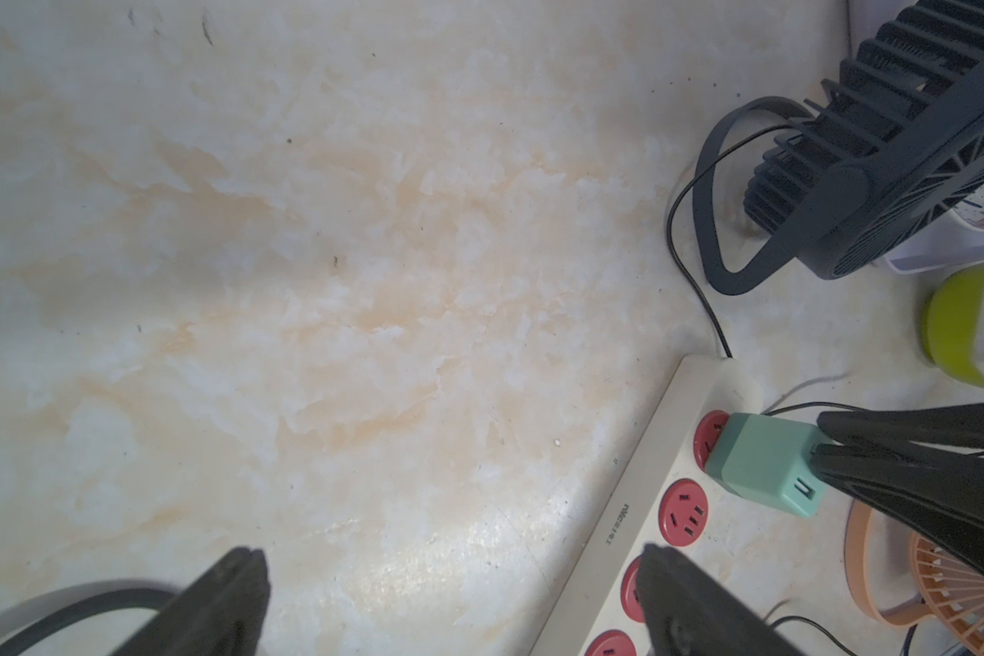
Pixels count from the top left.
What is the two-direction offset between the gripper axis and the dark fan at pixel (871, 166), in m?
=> right: 0.200 m, up: 0.067 m
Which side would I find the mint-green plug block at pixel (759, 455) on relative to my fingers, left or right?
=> right
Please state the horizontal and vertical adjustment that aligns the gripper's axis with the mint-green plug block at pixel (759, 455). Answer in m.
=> right: 0.172 m, down: 0.066 m
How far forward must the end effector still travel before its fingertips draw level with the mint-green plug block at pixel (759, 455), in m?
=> 0.100 m
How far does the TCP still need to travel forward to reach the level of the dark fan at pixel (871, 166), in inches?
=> 5.3 in
